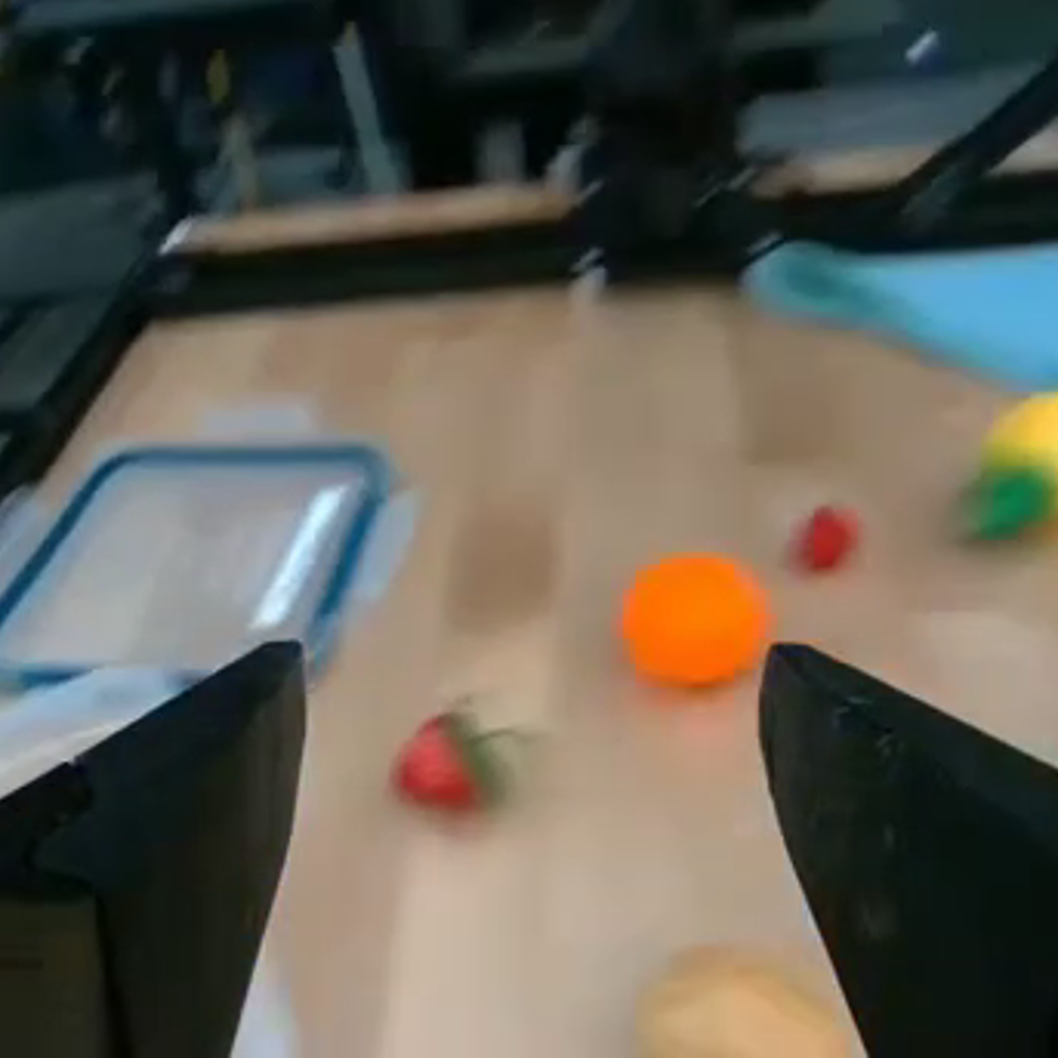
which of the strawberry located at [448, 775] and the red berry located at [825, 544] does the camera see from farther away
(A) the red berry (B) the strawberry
(A) the red berry
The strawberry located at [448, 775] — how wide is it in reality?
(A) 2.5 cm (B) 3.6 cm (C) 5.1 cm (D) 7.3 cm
(B) 3.6 cm
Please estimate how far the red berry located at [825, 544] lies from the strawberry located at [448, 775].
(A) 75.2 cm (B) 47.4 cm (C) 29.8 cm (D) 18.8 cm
(D) 18.8 cm
